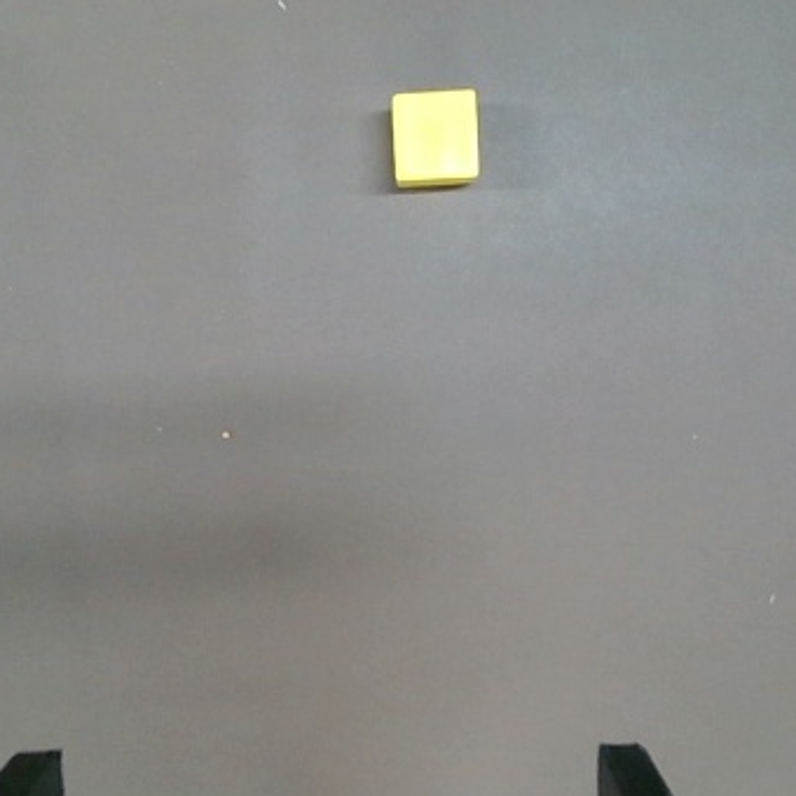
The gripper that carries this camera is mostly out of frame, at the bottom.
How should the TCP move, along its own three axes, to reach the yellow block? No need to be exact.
right: 4 cm, up: 20 cm, forward: 39 cm
